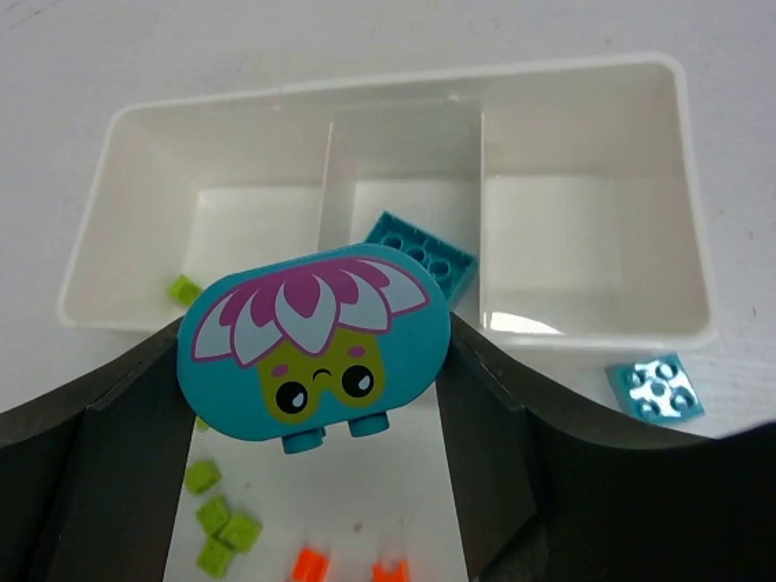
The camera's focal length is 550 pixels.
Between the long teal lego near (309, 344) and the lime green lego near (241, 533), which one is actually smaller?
the lime green lego
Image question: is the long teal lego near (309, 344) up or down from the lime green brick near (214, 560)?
up
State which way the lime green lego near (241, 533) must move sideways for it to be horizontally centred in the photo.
right
